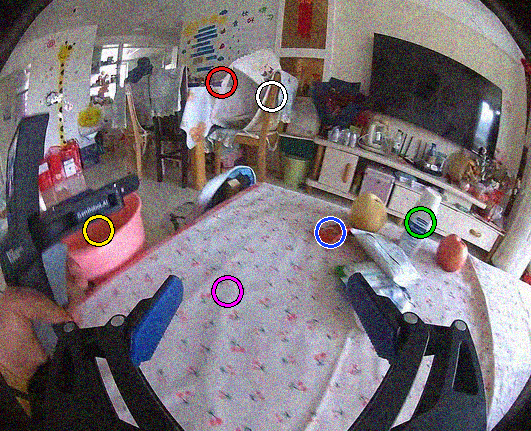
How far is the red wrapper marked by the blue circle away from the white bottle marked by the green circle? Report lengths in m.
About 0.181 m
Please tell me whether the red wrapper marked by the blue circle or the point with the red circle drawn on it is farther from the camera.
The point with the red circle drawn on it
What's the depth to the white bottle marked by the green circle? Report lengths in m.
About 0.306 m
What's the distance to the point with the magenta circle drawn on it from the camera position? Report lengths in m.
About 0.252 m
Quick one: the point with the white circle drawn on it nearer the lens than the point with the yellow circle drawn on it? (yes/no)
No
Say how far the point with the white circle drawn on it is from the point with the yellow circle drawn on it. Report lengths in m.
About 1.241 m
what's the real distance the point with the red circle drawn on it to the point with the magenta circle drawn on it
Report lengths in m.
About 1.378 m
